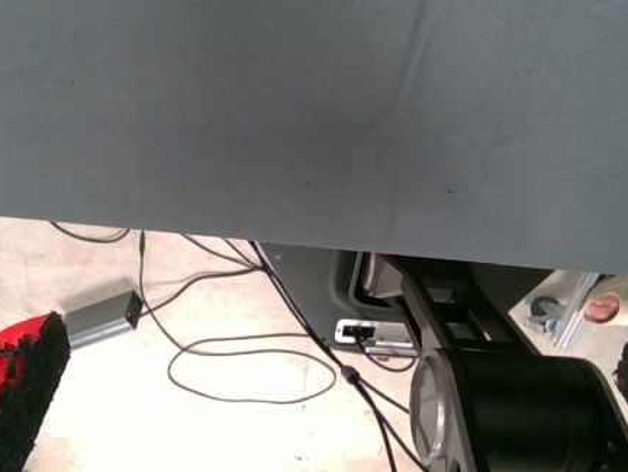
Is pixel (x=343, y=224) less than 10 centimeters from the camera? True or false?
false
In this image, which is closer: pixel (x=547, y=265) or pixel (x=58, y=188)?
In the depth comparison of pixel (x=547, y=265) and pixel (x=58, y=188), the closer one is pixel (x=58, y=188).
Work out how far pixel (x=58, y=188) is from pixel (x=343, y=224).
Pixel (x=58, y=188) and pixel (x=343, y=224) sit about 12.3 centimeters from each other.
Compute the depth difference, pixel (x=467, y=68) minus pixel (x=48, y=360).
Behind pixel (x=48, y=360), at a greater camera distance, sits pixel (x=467, y=68), by 12.7 centimeters.
So how far away from us is pixel (x=501, y=66) in this picture?
Looking through the camera, pixel (x=501, y=66) is about 21.4 centimeters away.
Tell me how far it is between pixel (x=501, y=66) and pixel (x=315, y=217).
A straight line from pixel (x=501, y=66) to pixel (x=315, y=217) would be 9.6 centimeters long.
How far is pixel (x=315, y=217) from where the picture was taken?
From where the picture was taken, pixel (x=315, y=217) is about 24.9 centimeters away.
